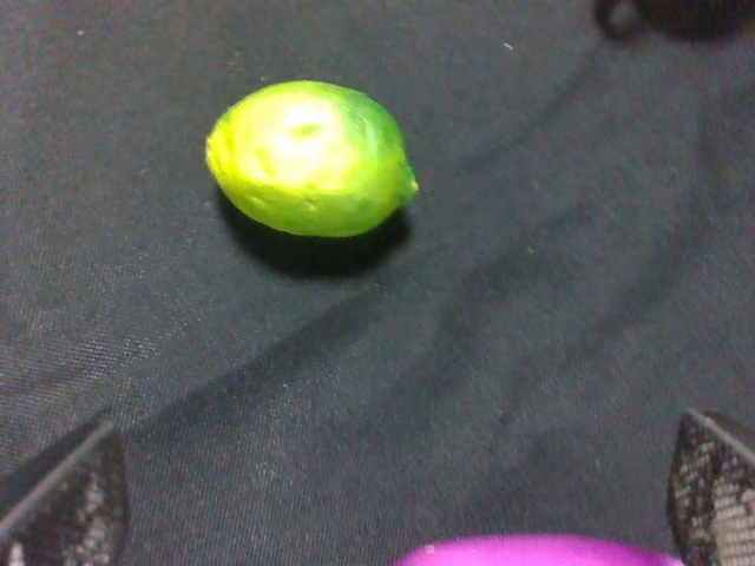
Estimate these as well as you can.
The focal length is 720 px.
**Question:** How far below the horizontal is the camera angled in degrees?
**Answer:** 79

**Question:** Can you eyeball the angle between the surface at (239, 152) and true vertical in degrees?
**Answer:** 50

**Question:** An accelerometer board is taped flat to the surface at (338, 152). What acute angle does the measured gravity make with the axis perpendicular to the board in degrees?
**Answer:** 5

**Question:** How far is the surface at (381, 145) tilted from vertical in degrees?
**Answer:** 60

